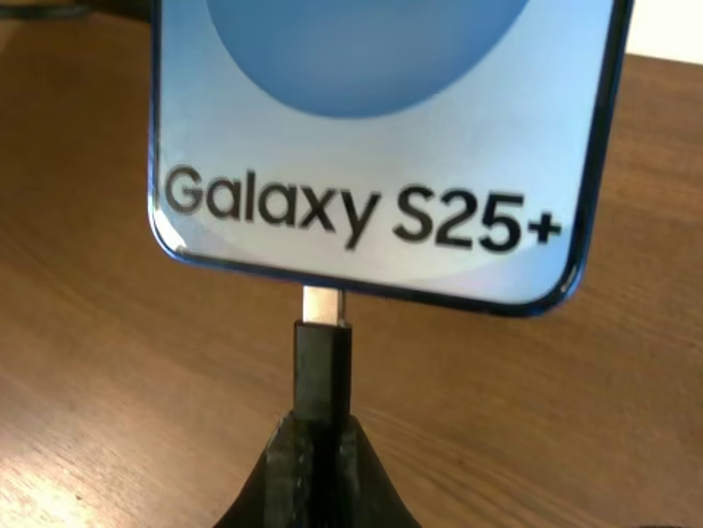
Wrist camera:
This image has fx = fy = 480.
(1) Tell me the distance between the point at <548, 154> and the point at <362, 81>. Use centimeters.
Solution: The distance is about 2.9 cm.
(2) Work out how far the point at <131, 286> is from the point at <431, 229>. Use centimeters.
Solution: Close to 47.4 cm.
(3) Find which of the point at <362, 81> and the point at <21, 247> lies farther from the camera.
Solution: The point at <21, 247> sits farther back.
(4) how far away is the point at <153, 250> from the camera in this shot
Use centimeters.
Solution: Its depth is about 49.0 cm.
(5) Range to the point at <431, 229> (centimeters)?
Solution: Depth: 7.2 cm.
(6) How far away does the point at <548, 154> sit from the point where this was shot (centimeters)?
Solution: I'd estimate 6.7 cm.
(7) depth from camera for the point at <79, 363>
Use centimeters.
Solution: It's about 46.3 cm away.
